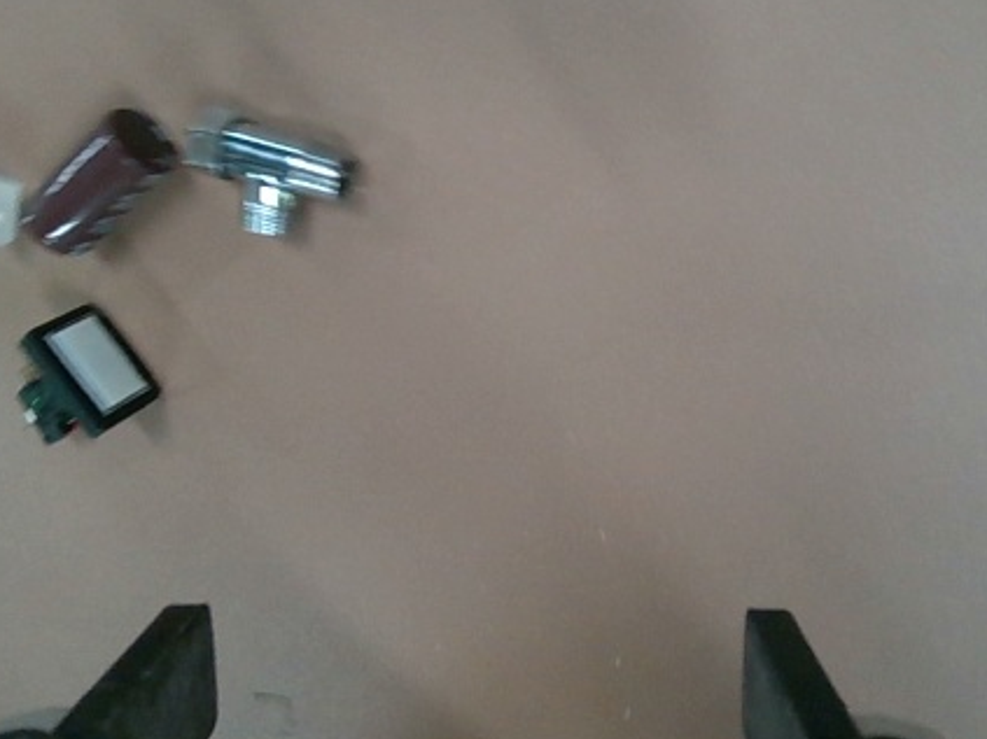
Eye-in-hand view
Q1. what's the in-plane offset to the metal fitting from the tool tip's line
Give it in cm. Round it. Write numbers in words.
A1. Left: eight centimetres; up: ten centimetres.

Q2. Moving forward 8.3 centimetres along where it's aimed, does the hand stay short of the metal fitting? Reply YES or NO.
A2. YES.

